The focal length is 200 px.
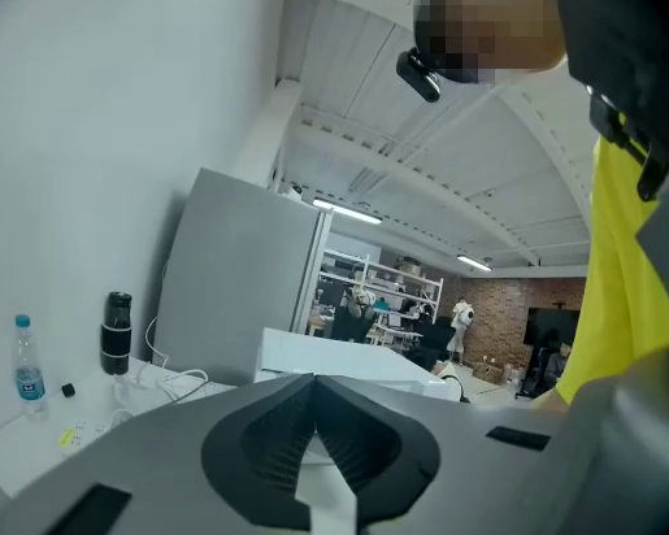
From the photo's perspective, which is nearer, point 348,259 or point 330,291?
point 330,291

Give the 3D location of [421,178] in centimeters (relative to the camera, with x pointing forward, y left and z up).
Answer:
(237.7, -115.3, 117.3)

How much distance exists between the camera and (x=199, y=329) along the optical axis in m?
0.570

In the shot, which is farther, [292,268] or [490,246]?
[490,246]

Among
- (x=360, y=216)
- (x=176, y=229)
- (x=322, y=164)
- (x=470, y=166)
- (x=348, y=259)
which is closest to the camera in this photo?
(x=176, y=229)

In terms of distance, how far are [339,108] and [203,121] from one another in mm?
1559

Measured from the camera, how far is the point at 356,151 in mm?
2146

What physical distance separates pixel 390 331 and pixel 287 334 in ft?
10.849

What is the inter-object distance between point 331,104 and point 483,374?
5.419 m

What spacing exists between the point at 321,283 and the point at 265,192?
237.8 centimetres

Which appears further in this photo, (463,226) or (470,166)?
(463,226)

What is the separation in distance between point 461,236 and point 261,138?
4197 millimetres

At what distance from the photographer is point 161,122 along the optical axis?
1.285 feet

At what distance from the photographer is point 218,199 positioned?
0.601 m

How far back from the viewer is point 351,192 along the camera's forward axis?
11.120ft

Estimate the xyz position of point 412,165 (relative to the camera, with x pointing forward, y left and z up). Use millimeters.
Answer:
(2285, -1003, 1300)

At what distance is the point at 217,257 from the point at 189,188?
40.6 cm

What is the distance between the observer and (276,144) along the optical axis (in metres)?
1.299

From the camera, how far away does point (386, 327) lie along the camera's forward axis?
3.380m

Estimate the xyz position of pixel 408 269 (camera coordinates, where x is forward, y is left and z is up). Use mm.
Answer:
(4000, -1552, -36)

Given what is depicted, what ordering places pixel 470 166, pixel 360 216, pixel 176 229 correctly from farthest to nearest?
pixel 360 216
pixel 470 166
pixel 176 229

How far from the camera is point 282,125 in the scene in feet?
4.331

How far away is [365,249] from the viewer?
4.477 m
